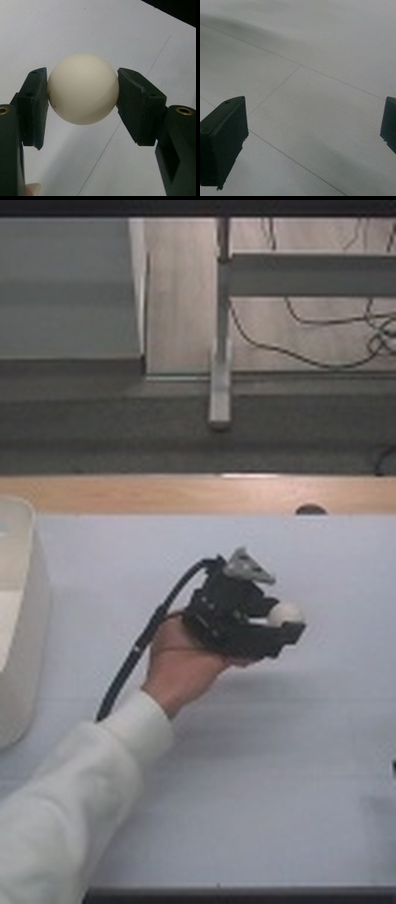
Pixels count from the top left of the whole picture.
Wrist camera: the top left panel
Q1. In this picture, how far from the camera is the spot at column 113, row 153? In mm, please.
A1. 195mm

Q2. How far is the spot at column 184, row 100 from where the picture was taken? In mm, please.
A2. 265mm

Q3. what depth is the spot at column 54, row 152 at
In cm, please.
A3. 18cm

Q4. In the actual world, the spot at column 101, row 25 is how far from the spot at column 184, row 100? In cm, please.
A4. 17cm

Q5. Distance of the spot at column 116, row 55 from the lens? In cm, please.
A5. 27cm

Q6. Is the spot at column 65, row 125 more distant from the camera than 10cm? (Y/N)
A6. Y

